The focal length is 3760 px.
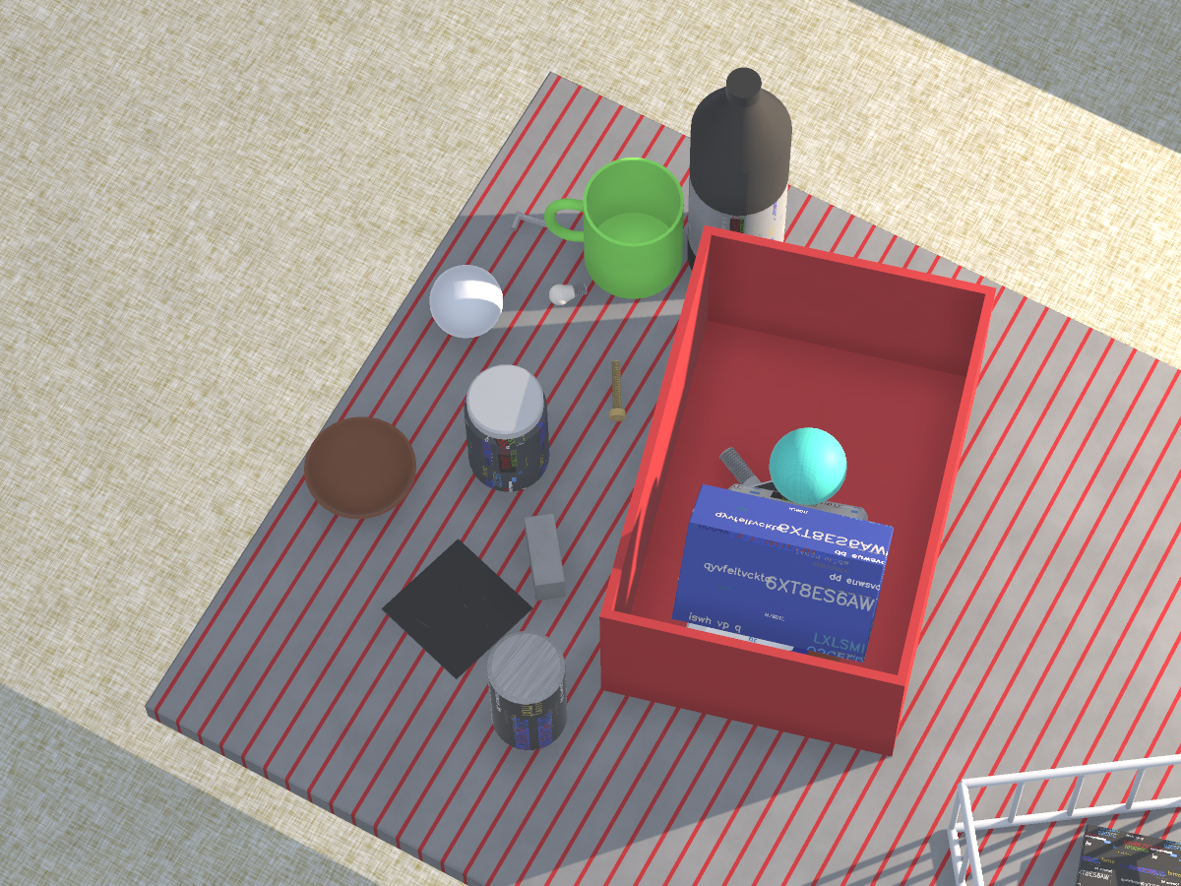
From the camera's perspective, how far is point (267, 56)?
4305 millimetres

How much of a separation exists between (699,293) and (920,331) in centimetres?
20.9

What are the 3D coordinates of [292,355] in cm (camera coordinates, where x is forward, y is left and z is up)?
(414.5, 32.9, 9.6)

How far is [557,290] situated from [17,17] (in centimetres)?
115.7

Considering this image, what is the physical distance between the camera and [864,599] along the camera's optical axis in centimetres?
313.5

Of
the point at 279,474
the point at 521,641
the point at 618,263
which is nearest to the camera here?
the point at 521,641

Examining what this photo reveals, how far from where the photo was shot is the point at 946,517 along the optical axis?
10.850 feet

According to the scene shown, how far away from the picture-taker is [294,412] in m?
4.116

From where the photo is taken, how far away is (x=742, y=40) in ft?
14.132

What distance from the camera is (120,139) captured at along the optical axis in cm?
426.2

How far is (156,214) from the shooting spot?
4.221 meters

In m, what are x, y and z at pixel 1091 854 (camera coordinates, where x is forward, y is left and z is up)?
(3.186, -0.425, -0.349)

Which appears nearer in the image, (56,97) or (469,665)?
(469,665)

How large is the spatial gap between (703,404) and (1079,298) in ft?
2.933

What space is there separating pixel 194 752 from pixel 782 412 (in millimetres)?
887

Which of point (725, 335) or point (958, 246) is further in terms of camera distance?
point (958, 246)

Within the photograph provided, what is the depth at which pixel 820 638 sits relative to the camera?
124.50 inches
